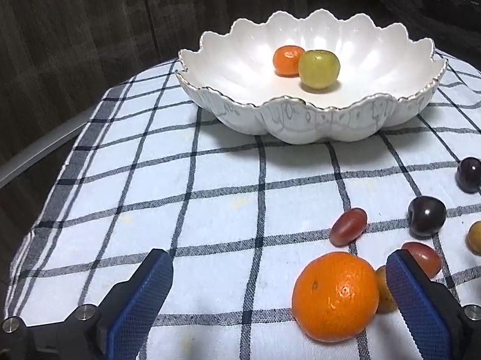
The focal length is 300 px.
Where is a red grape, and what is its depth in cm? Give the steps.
Pixel: (347, 226)
Opposite edges: (331, 244), (365, 211)
Apparent span = sqrt((365 - 331)**2 + (244 - 211)**2) = 47 px
Physical span ~ 3.1 cm
Distance = focal length * physical span / apparent span = 300 * 3.1 / 47 = 19.8 cm
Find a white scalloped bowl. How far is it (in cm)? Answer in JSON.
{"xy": [407, 84], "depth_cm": 30.2}
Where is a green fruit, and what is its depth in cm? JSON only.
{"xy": [318, 69], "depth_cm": 30.5}
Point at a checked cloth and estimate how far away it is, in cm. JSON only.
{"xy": [185, 191], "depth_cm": 23.4}
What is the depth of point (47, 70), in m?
0.379
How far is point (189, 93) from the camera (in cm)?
26.0
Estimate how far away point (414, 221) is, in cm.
17.8
